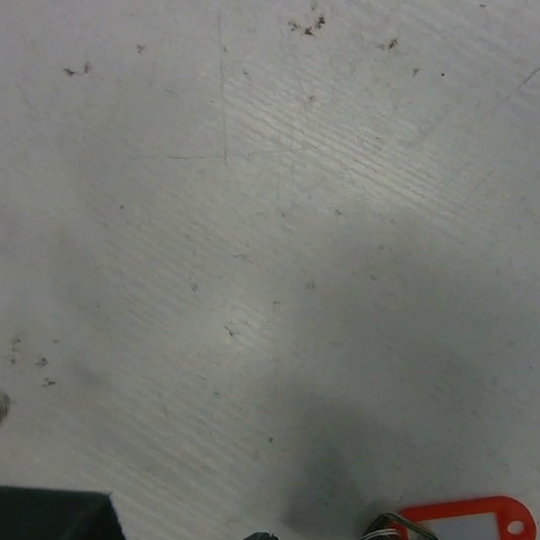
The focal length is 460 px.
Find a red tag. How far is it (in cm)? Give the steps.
Location: (496, 525)
Edge pixels: (421, 525), (535, 525)
Apparent size = 535 − 421 = 114 px
True size ≈ 3.6 cm
Distance = focal length × true size ÷ apparent size = 460 × 3.6 ÷ 114 = 14.5 cm
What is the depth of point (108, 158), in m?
0.140
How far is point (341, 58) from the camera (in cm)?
12.7
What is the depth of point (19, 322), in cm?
15.3
